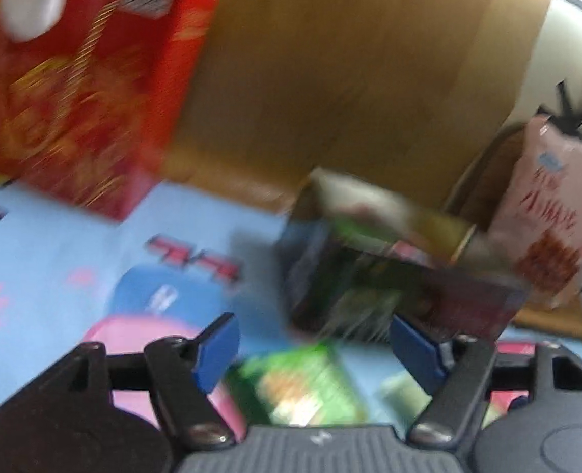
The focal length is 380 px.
how far away is the tall red printed carton @ 81,85 from the camera in this shot
Roughly is fine. Answer: Its depth is about 0.24 m.
Which object lies further away from the lens, the blue cartoon-printed tablecloth @ 56,257 or the point at 515,275? Answer: I'd go with the point at 515,275.
Tell me how far it is between the pink snack bag @ 561,218 and the blue cartoon-printed tablecloth @ 56,257. Roughly is fine. Answer: ~0.54 m
Please estimate how far the tall red printed carton @ 81,85 lies from the point at 277,29. Roughly is fine. Answer: 0.20 m or so.
Answer this for the image: the pink snack bag @ 561,218 closer to the camera than the point at 277,29? (yes/no) Answer: no
